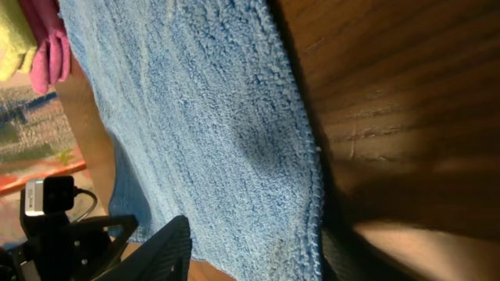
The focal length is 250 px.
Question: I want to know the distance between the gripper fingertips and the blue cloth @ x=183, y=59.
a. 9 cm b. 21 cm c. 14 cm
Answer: a.

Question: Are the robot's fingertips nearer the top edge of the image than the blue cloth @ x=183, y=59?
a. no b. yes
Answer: a.

